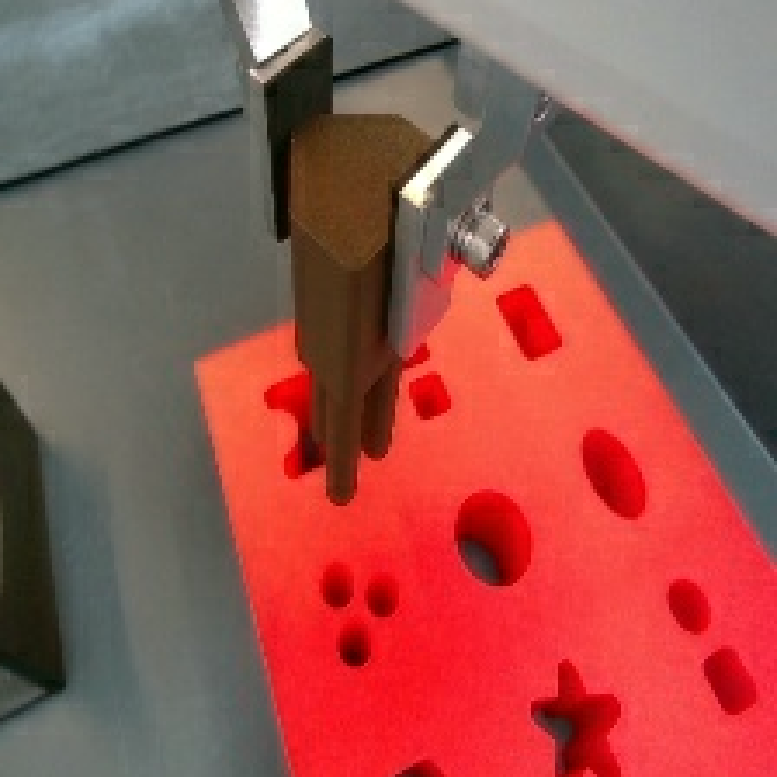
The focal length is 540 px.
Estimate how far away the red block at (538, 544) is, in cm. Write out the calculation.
Actual size ≈ 23.1 cm
Edges: (253, 613), (728, 499)
Apparent size = √((728 - 253)² + (613 - 499)²) = 488 px
Distance = focal length × actual size / apparent size = 540 × 23.1 / 488 = 25.6 cm
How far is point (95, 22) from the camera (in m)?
0.411
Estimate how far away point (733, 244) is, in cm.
32.6
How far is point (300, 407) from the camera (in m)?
0.304
